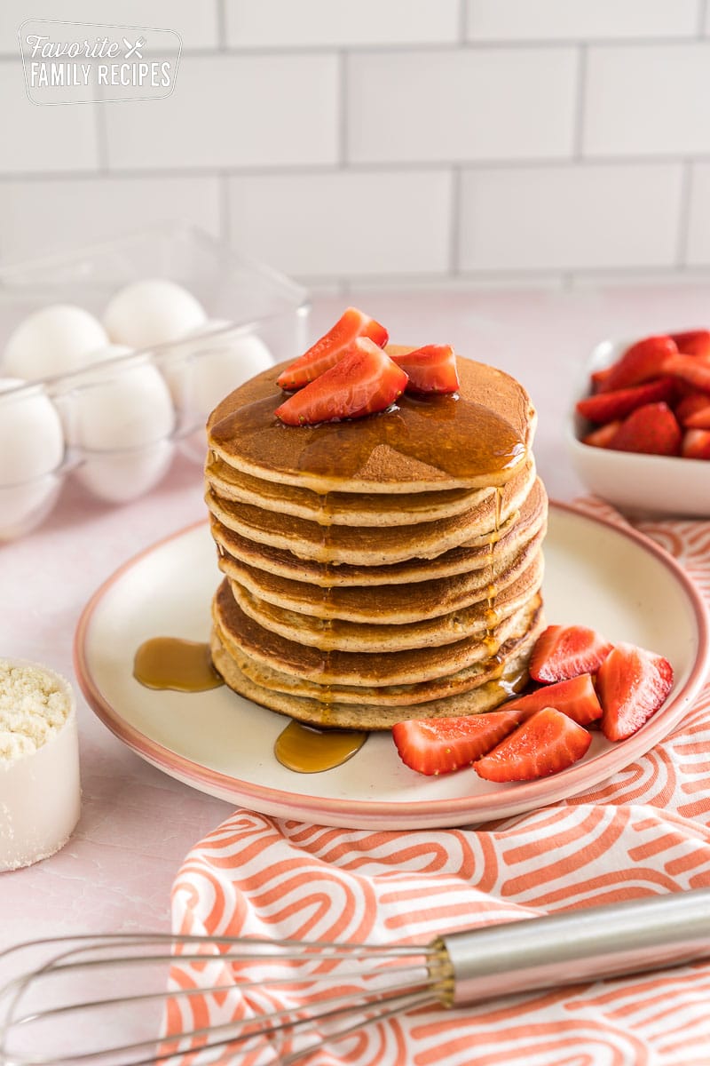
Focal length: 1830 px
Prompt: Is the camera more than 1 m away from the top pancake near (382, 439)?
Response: No

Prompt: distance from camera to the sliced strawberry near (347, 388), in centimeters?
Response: About 60.6 cm.

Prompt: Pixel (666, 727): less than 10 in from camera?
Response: No

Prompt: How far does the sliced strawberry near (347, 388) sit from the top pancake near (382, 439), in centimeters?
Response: ~2.1 cm

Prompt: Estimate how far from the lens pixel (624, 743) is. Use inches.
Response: I'd estimate 23.5 in.

